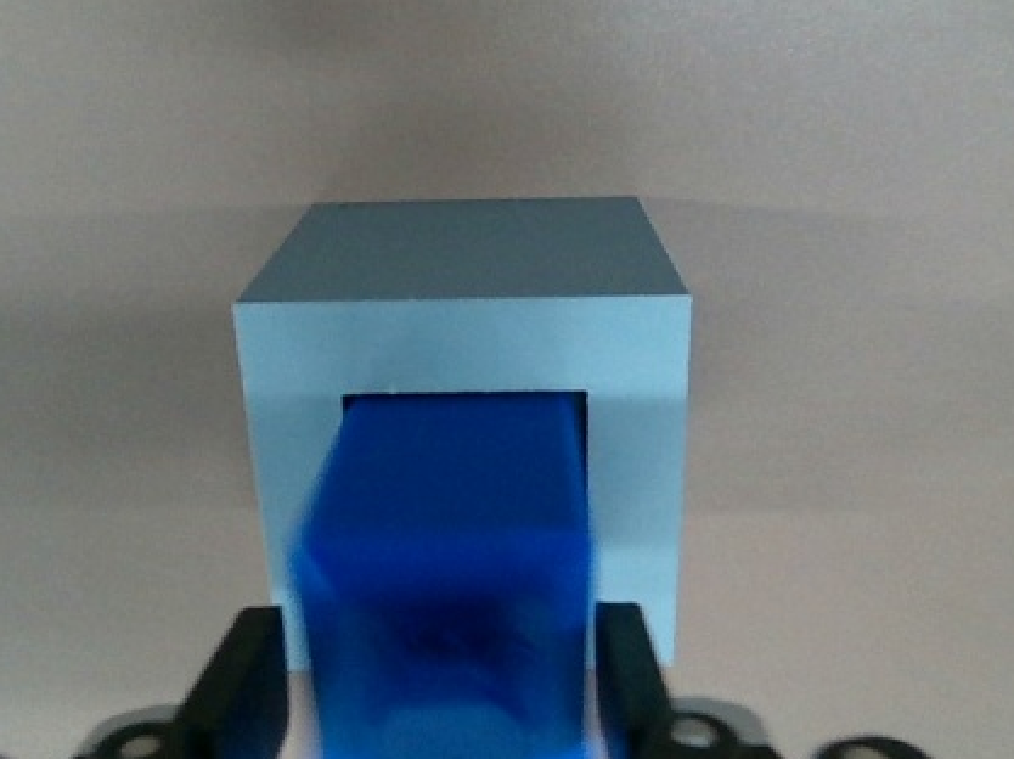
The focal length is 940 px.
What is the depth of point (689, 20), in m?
0.245
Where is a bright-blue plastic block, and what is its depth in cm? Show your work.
Location: (443, 551)
Opposite edges: (302, 604), (589, 604)
Span in pixels = 589 − 302 = 287 px
True span ≈ 4.3 cm
Depth = focal length × true span / span in pixels = 940 × 4.3 / 287 = 14.1 cm
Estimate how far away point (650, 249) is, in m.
0.216
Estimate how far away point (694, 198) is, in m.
0.260
